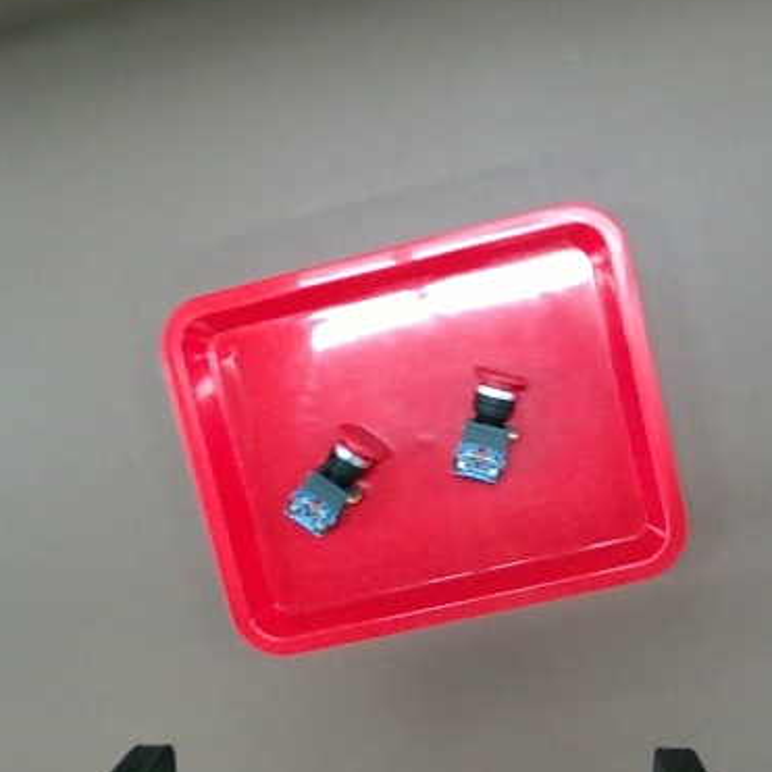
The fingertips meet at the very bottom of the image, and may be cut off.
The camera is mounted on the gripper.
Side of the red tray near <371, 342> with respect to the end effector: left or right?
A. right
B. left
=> B
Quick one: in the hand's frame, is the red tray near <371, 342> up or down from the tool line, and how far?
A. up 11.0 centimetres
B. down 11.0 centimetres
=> A
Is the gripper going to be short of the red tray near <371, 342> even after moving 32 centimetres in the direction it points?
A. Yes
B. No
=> A
